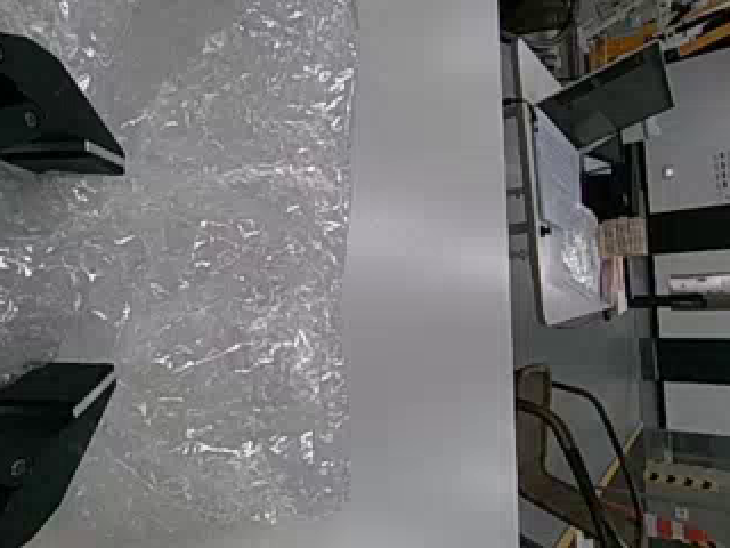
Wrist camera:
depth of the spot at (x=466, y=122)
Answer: Approximately 0.443 m.
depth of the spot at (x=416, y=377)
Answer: Approximately 0.338 m.
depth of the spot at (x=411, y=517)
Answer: Approximately 0.319 m.
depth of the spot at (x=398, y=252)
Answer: Approximately 0.331 m.
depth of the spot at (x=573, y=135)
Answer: Approximately 1.184 m.
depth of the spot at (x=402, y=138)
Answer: Approximately 0.351 m.
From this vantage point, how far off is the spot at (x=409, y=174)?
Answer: Approximately 0.354 m.
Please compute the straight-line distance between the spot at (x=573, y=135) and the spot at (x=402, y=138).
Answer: Approximately 0.978 m.
